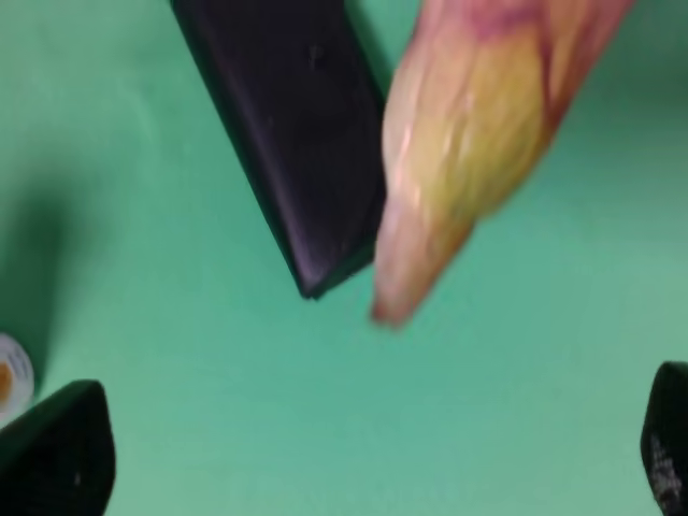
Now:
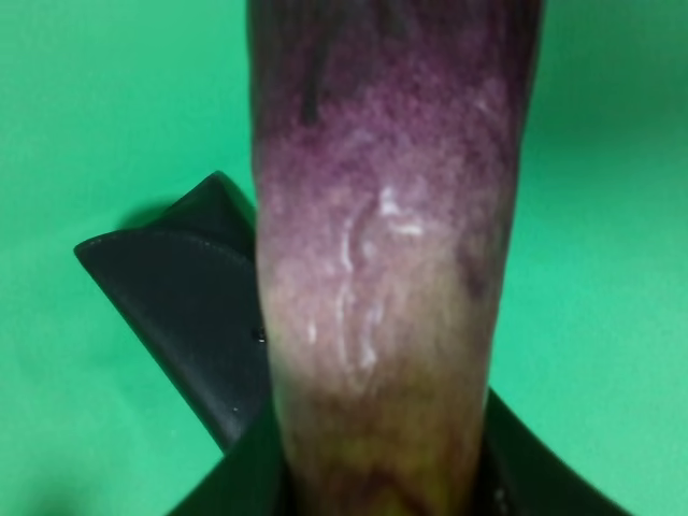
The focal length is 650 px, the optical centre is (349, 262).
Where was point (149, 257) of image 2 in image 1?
out of view
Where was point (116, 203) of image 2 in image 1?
out of view
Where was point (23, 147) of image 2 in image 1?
out of view
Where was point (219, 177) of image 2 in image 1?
out of view
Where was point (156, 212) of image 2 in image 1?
out of view
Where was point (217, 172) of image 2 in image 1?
out of view
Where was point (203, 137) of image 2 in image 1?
out of view
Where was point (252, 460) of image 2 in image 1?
on the gripper
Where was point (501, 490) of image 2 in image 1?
on the gripper
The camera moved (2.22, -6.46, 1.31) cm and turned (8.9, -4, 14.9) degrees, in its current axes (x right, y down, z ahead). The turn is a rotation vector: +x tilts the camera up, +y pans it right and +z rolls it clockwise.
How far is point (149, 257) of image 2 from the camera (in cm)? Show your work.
In image 1: out of view, so can't triangulate
Depth by eye ~ 16.7 cm
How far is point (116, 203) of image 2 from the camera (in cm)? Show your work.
In image 1: out of view, so can't triangulate
Depth by eye ~ 18.3 cm
